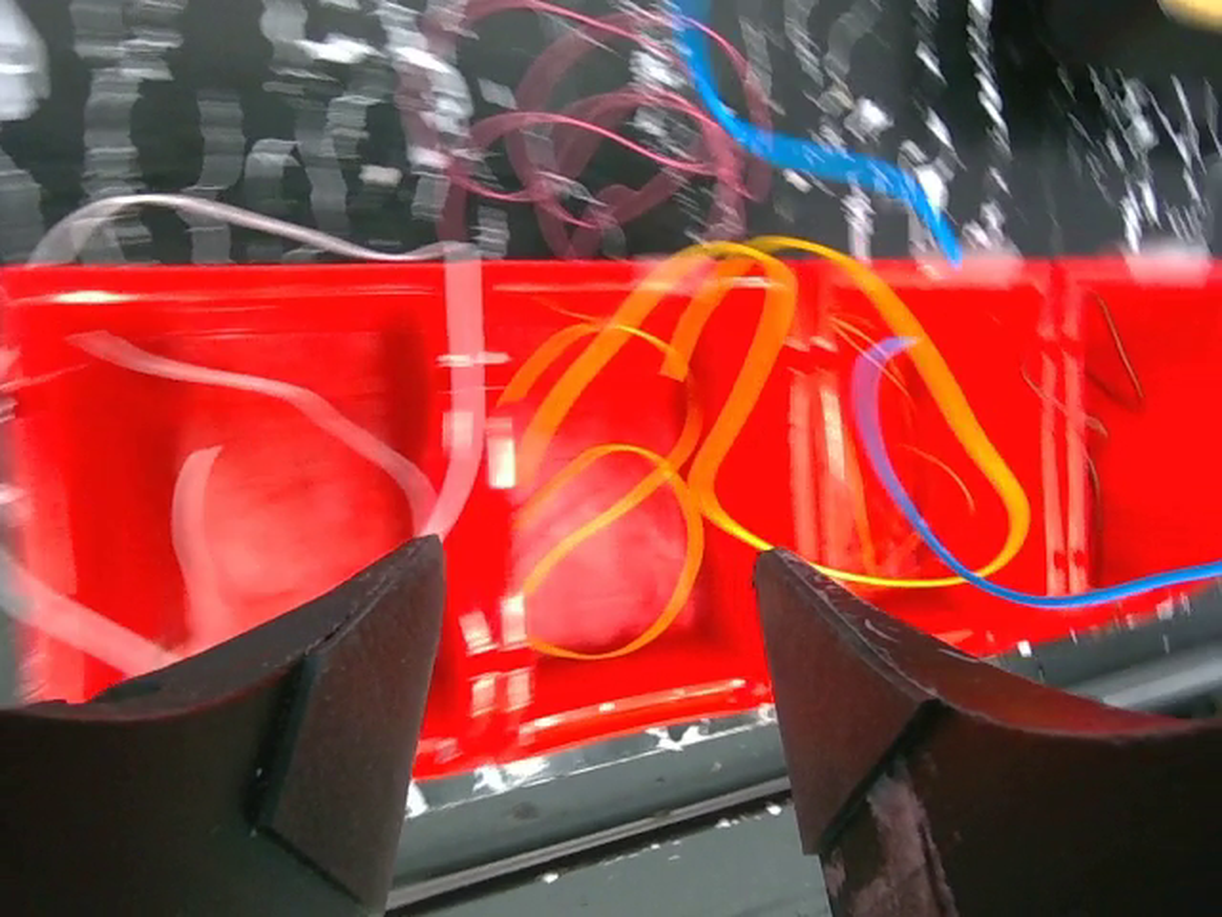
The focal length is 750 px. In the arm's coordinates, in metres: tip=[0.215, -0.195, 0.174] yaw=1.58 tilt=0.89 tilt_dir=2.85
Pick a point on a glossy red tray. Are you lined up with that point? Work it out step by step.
Glossy red tray: pixel (294, 511)
Where the gripper would land if it went straight down: (509, 520)
Gap right in the image ≈ -0.065 m
Gap up in the image ≈ -0.002 m
Image right, in the arm's axes = (cos(yaw), sin(yaw)) = (cos(1.58), sin(1.58)) = (-0.009, 1.000)
Image up, in the arm's axes = (-sin(yaw), cos(yaw)) = (-1.000, -0.009)
Move = gap right * image right + gap up * image up = -0.065 * (-0.009, 1.000) + (-0.002) * (-1.000, -0.009) = (0.003, -0.065) m
Target = tip + move = (0.215, -0.195) + (0.003, -0.065) = (0.218, -0.260) m
Length of the move = sqrt(0.003^2 + (-0.065)^2) = 0.065 m
Lined up (within 0.02 m)? 0.065 >= 0.02, so no
